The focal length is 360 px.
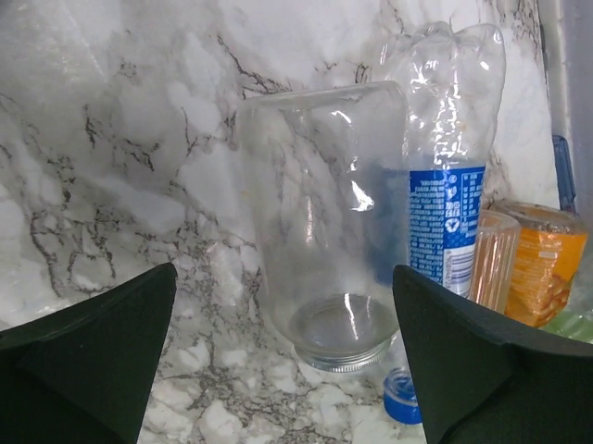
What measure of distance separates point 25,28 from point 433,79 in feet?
0.552

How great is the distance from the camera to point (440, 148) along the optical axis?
17.3 cm

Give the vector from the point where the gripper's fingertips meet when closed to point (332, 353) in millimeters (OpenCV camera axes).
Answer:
(22, 41, 22)

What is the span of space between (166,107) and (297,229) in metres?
0.093

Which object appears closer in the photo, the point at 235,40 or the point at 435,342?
the point at 435,342

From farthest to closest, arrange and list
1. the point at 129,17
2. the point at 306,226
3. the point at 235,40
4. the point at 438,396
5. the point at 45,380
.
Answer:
1. the point at 306,226
2. the point at 235,40
3. the point at 129,17
4. the point at 438,396
5. the point at 45,380

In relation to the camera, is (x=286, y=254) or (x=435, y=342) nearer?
(x=435, y=342)

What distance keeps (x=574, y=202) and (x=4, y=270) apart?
437 millimetres

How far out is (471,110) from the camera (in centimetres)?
17.2

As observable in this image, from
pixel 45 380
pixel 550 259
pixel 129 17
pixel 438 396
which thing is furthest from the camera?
pixel 550 259

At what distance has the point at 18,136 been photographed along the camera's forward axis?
138 millimetres

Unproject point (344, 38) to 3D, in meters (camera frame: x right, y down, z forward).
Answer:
(0.023, -0.099, 0.190)

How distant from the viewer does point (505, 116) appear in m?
0.268

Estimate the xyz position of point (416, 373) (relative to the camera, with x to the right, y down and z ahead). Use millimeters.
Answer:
(39, 49, 119)

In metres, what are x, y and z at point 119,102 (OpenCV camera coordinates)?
(-0.075, -0.052, 0.151)

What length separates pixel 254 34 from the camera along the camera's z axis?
16.9 cm

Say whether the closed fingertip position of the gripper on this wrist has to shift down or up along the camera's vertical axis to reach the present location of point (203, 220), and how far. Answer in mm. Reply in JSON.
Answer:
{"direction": "up", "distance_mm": 22}

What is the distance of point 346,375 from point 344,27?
0.736ft

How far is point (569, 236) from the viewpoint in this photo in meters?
0.236

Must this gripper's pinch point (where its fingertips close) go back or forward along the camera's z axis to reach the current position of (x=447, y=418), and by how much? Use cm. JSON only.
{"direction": "back", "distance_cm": 5.4}

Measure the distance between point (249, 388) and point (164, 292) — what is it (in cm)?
11.7

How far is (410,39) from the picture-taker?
0.187m

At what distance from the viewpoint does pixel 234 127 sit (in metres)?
0.176

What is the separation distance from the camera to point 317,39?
0.183 metres

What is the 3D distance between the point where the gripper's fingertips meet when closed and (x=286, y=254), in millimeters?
61

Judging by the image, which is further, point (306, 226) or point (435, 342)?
point (306, 226)

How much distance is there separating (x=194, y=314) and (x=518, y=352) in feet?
0.532
